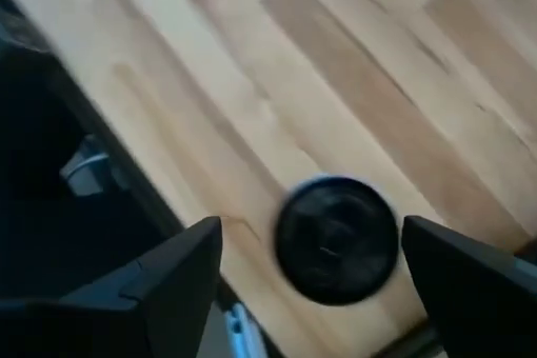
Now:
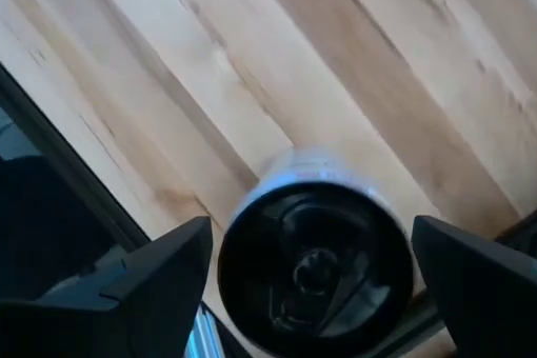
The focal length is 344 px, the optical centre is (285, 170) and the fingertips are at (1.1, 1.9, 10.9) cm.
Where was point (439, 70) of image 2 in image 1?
[445, 111]
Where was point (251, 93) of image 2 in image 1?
[291, 136]
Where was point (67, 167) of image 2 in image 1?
[146, 198]
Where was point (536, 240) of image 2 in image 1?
out of view
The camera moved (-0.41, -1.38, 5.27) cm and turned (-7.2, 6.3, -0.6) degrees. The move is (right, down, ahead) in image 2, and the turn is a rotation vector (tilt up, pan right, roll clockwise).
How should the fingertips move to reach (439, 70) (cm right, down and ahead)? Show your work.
Match in image 1: (445, 111)
Lens distortion: small
Without the rotation = (445, 111) rotated by (7.2, -6.3, 0.6) degrees = (406, 70)
Shift in x = 406 − 439 = -33 px
Pixels from centre = 406 − 285 = 121 px
Depth = (focal length × move right − pixels from centre × move ahead) / shift = (344 × (-0.41) − 121 × 5.27) / (-33) = (-141.04 − 637.67) / (-33) = -778.71 / (-33) = 23.6 cm
Right of the camera ≈ 10.7 cm
Down from the camera ≈ -7.0 cm
From the fingertips = (right, down, depth) − fingertips = (10.7, -7.0, 23.6) − (1.1, 1.9, 10.9) = (9.6, -8.9, 12.7) cm
Is that point where the fingertips would close? no
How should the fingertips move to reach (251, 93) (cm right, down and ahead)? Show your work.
Match in image 1: (291, 136)
Lens distortion: small
Without the rotation = (291, 136) rotated by (7.2, -6.3, 0.6) degrees = (253, 91)
Shift in x = 253 − 251 = 2 px, too small to triangulate
Estimated depth ≈ 24.2 cm
Right of the camera = (x − centre x) × depth / focal length = (251 − 285) × 24.2 / 344 = -2.4 cm
Down from the camera = (y − centre y) × depth / focal length = (93 − 170) × 24.2 / 344 = -5.4 cm
From the fingertips = (right, down, depth) − fingertips = (-2.4, -5.4, 24.2) − (1.1, 1.9, 10.9) = (-3.5, -7.3, 13.3) cm
Is that point where the fingertips would close? no
